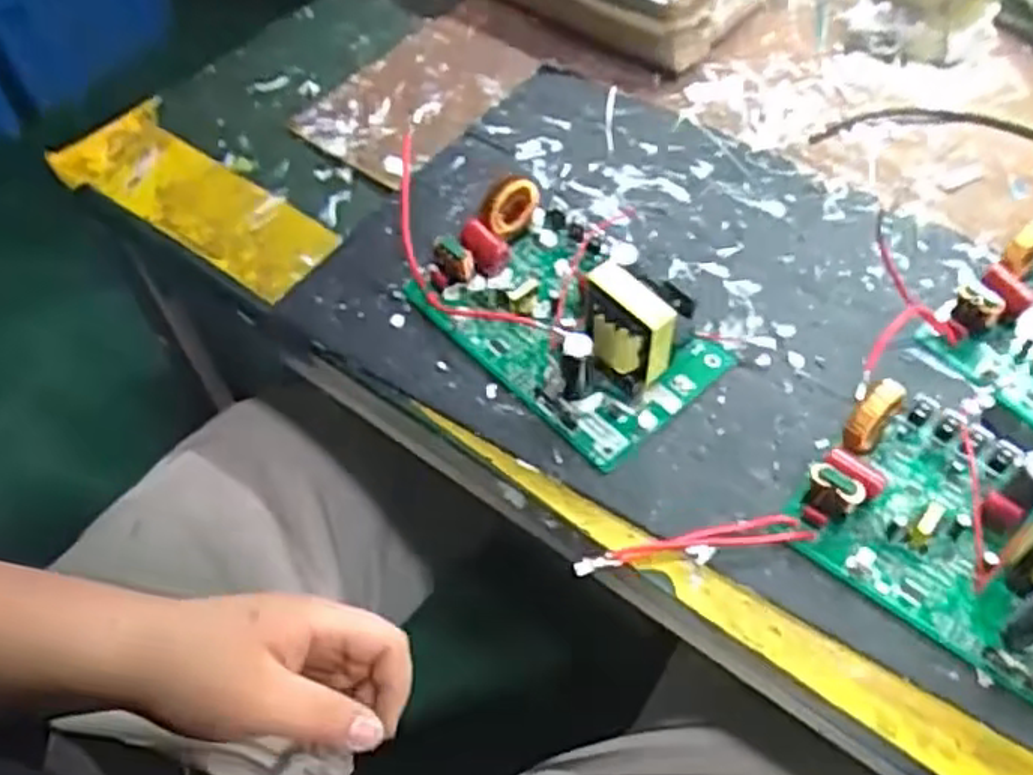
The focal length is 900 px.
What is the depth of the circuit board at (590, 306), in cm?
44.0
